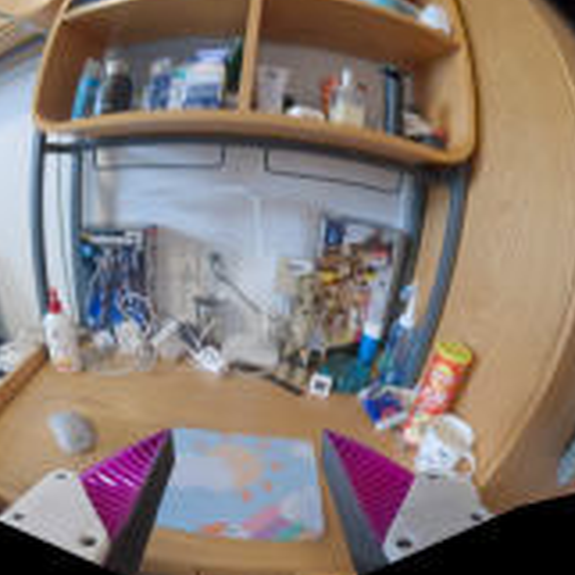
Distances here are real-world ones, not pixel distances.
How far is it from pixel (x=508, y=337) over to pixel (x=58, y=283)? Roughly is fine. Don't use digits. one hundred twelve centimetres
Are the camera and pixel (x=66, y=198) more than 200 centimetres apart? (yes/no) no
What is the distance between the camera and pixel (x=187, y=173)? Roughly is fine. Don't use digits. seventy-one centimetres
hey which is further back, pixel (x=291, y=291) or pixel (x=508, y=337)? pixel (x=291, y=291)
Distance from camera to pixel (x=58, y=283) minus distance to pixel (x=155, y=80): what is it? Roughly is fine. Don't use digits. thirty-two centimetres
